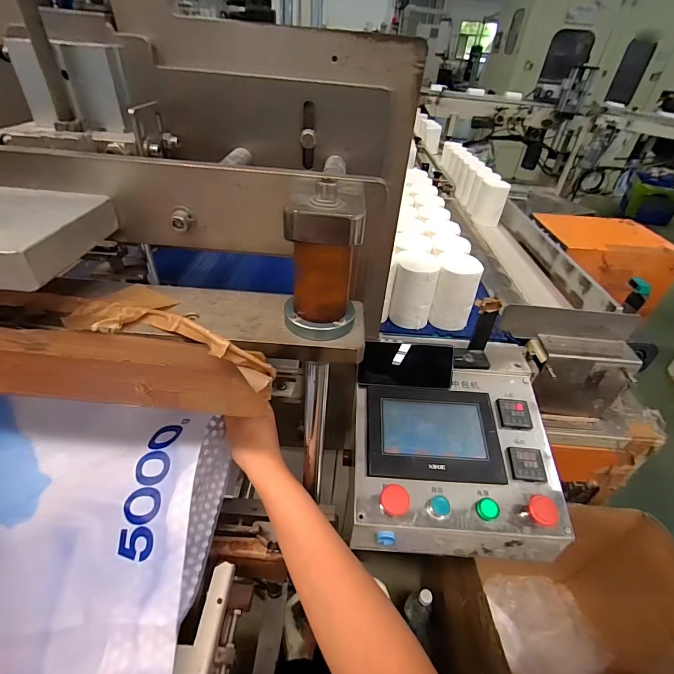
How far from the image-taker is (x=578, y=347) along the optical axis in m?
0.684

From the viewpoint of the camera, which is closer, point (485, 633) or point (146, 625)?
point (146, 625)

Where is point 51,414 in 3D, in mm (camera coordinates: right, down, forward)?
(-329, 90, 424)

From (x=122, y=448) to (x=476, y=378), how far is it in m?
0.545

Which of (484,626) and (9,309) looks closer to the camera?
(9,309)

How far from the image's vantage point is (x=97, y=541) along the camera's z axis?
36.7cm

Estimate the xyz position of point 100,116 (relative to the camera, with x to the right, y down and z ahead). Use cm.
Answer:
(-25.5, -23.7, 39.6)

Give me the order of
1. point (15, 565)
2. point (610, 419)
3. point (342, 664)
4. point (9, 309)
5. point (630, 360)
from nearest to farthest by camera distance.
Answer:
1. point (9, 309)
2. point (342, 664)
3. point (15, 565)
4. point (630, 360)
5. point (610, 419)

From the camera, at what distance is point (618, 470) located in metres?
0.828

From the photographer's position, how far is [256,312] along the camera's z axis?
0.283 metres

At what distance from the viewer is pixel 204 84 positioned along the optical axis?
0.413 metres

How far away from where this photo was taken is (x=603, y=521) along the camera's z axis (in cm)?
102.4

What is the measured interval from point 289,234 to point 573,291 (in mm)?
863

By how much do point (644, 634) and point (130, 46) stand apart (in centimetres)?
151.4

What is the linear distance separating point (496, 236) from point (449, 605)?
1.040m

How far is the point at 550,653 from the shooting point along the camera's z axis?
103.3cm

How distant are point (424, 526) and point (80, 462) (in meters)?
0.437

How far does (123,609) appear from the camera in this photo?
33.4 centimetres

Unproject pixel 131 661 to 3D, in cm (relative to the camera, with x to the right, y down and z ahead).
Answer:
(-17.8, 28.2, 31.9)

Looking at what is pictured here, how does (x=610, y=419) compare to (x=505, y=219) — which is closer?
(x=610, y=419)

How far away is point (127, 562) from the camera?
1.153ft

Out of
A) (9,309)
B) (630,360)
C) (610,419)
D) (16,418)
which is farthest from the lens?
(610,419)

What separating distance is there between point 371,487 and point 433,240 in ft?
1.705
